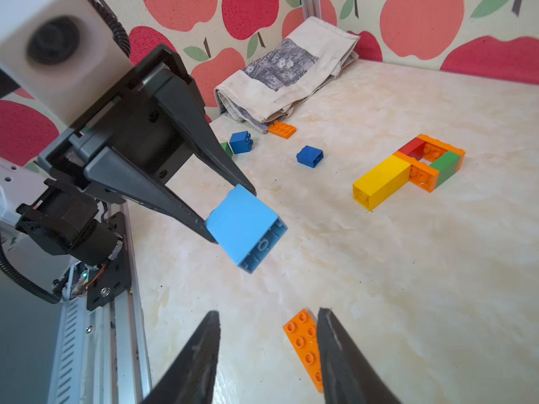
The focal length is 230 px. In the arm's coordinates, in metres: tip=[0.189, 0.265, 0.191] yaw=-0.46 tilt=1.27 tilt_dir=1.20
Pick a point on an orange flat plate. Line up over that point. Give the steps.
Orange flat plate: at (303, 346)
Going straight down, the gripper lands at: (320, 391)
Error right in the picture: about -0.011 m
Error up in the picture: about 0.034 m
Picture right, in the arm's axes = (cos(yaw), sin(yaw)) = (cos(-0.46), sin(-0.46)) = (0.896, -0.444)
Picture up, in the arm's axes = (-sin(yaw), cos(yaw)) = (0.444, 0.896)
Move = error right * picture right + error up * picture up = -0.011 * (0.896, -0.444) + 0.034 * (0.444, 0.896) = (0.005, 0.035) m
Target = tip + move = (0.189, 0.265) + (0.005, 0.035) = (0.194, 0.300) m
Length of the move = sqrt(0.005^2 + 0.035^2) = 0.035 m
Lined up to begin with (within 0.02 m)? 0.035 >= 0.02, so no
